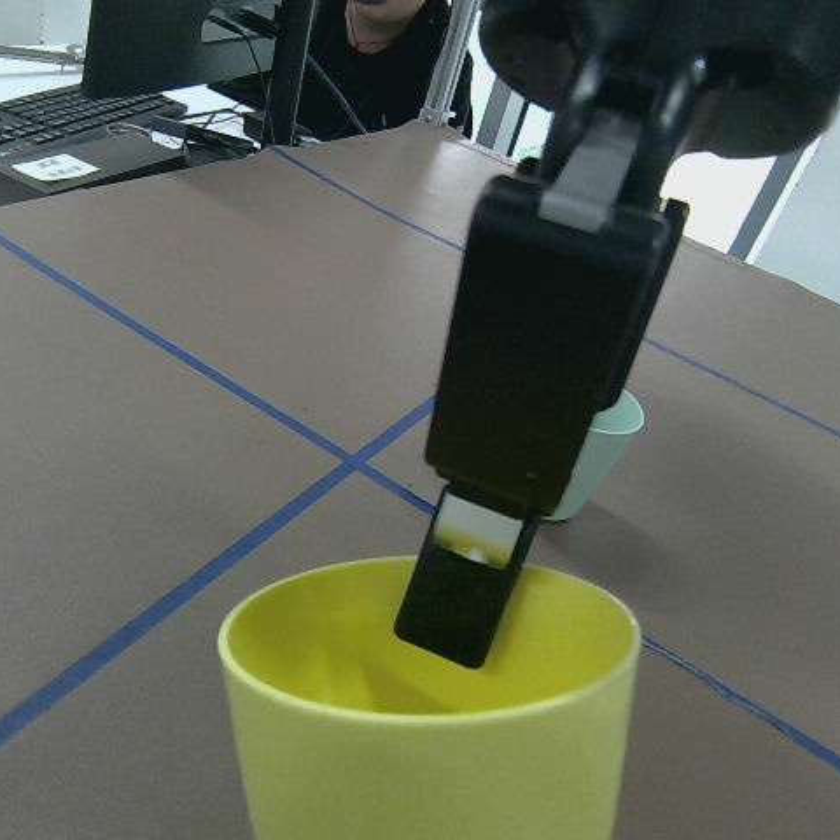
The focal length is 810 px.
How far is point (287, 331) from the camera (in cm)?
64.4
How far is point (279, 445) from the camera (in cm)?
52.6
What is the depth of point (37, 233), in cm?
66.4
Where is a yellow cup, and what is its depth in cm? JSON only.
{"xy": [370, 739], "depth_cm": 12.7}
